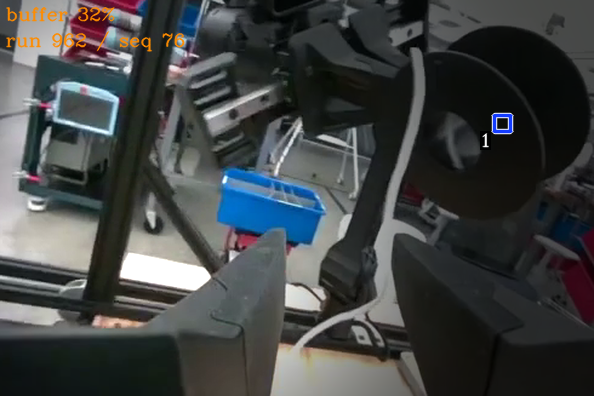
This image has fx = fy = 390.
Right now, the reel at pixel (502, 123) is 70 millimeters from the gripper tips.
